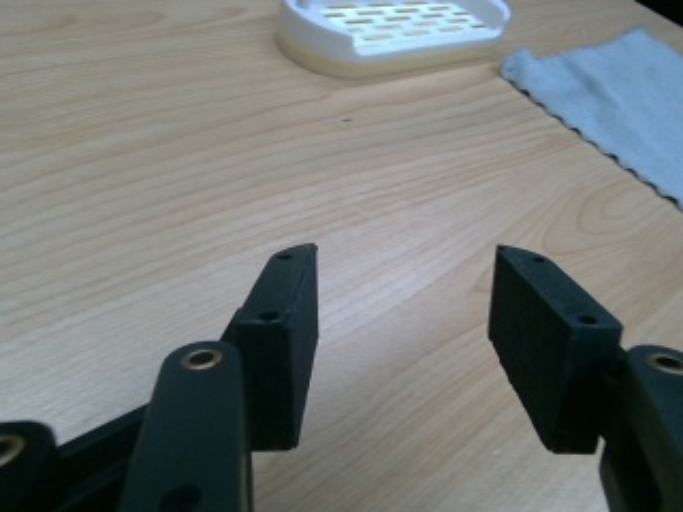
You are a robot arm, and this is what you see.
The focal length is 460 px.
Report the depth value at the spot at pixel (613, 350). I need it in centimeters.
Approx. 6.9 cm
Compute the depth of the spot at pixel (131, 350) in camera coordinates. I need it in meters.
Approx. 0.136 m
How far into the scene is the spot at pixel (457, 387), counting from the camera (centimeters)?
Approx. 15.0 cm
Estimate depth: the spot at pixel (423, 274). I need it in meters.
Approx. 0.177 m
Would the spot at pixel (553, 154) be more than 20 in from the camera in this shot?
No
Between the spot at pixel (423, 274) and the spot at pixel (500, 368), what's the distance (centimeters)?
Approx. 4.4 cm
